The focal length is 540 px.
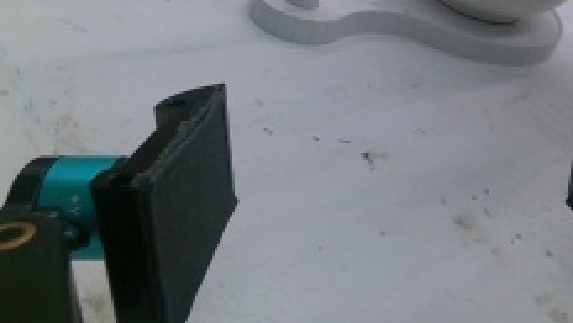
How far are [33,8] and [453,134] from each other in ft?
0.729

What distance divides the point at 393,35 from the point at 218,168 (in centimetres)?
26.4

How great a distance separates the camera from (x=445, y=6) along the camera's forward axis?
0.358 metres

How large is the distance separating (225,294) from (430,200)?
0.327ft

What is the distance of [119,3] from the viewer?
0.300m

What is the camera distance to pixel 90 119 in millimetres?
229

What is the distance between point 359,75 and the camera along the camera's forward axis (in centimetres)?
29.5

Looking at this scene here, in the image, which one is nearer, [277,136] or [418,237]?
[418,237]

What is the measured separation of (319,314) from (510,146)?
0.153 m

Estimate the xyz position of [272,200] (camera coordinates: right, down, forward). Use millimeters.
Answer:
(-4, 15, 215)

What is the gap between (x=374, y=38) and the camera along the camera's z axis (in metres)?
0.331

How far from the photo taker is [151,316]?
8.2 cm

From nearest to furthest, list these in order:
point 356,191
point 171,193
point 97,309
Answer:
point 171,193 → point 97,309 → point 356,191

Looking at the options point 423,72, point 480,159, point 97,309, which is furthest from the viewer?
point 423,72

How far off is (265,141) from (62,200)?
6.28 inches

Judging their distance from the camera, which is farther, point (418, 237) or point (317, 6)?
point (317, 6)

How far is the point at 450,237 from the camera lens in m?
0.218

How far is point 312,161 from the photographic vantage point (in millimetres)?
236

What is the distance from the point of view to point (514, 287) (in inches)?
8.05

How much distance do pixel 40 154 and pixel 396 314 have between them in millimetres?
142

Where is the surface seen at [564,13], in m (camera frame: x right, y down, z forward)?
(0.250, -0.133, 0.447)

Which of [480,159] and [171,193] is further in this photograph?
[480,159]

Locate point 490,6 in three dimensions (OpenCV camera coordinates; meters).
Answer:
(0.133, -0.101, 0.330)
